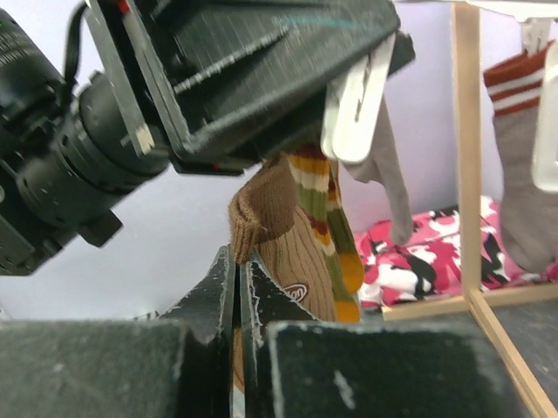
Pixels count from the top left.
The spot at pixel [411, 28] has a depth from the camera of 67.9 centimeters.
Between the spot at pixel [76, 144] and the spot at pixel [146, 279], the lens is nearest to the spot at pixel [76, 144].
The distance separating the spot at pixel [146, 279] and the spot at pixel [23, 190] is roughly 59.5 centimeters.
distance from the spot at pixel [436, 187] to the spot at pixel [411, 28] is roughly 33.2 centimeters
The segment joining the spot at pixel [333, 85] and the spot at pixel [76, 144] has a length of 13.1 centimeters.
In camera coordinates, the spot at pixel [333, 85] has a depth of 14.2 centimeters.
